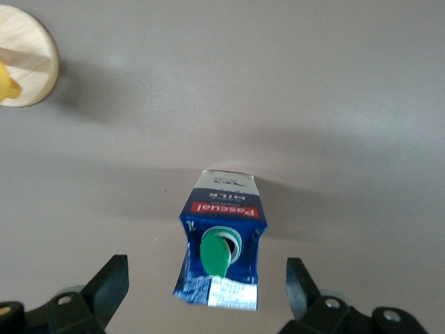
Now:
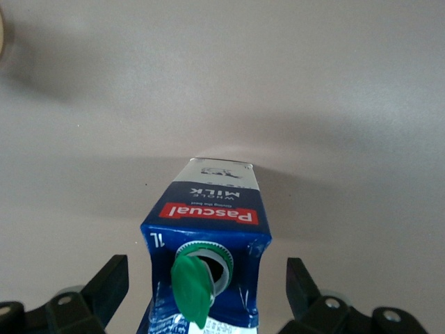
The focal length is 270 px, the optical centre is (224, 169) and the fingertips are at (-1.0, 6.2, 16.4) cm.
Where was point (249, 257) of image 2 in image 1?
[253, 238]
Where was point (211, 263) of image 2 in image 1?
[227, 240]
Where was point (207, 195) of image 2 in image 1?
[221, 197]
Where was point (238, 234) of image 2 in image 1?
[245, 223]
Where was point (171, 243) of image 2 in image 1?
[200, 228]
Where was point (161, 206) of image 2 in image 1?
[190, 204]
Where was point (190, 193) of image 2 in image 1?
[209, 196]
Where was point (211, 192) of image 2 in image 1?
[224, 196]
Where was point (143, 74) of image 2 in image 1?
[167, 101]
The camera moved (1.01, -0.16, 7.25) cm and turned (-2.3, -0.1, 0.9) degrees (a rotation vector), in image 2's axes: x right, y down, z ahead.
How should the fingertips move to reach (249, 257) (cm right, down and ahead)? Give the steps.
In image 1: (253, 238)
Lens distortion: small
With the camera's turn undone = (253, 238) rotated by (2.3, 0.1, -0.9) degrees = (254, 226)
Shift in y = 226 − 257 = -31 px
Pixels from centre = 226 − 169 = 57 px
Depth = (focal length × move down − pixels from centre × move ahead) / shift = (270 × (-0.16) − 57 × 7.25) / (-31) = (-43.2 − 413.25) / (-31) = -456.45 / (-31) = 14.7 cm
Right of the camera = (x − centre x) × depth / focal length = (249 − 224) × 14.7 / 270 = 1.4 cm
Down from the camera = (y − centre y) × depth / focal length = (257 − 169) × 14.7 / 270 = 4.8 cm
Offset = (right, down, depth) − fingertips = (1.4, 4.8, 14.7) − (-1.0, 6.2, 16.4) = (2.4, -1.4, -1.7) cm
Between the fingers? maybe
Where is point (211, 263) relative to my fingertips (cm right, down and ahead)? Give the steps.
In image 1: (227, 240)
Lens distortion: small
With the camera's turn undone = (227, 240) rotated by (2.3, 0.1, -0.9) degrees = (228, 228)
Shift in y = 228 − 263 = -35 px
Pixels from centre = 228 − 169 = 59 px
Depth = (focal length × move down − pixels from centre × move ahead) / shift = (270 × (-0.16) − 59 × 7.25) / (-35) = (-43.2 − 427.75) / (-35) = -470.95 / (-35) = 13.5 cm
Right of the camera = (x − centre x) × depth / focal length = (211 − 224) × 13.5 / 270 = -0.7 cm
Down from the camera = (y − centre y) × depth / focal length = (263 − 169) × 13.5 / 270 = 4.7 cm
Offset = (right, down, depth) − fingertips = (-0.7, 4.7, 13.5) − (-1.0, 6.2, 16.4) = (0.3, -1.5, -2.9) cm
Between the fingers? maybe
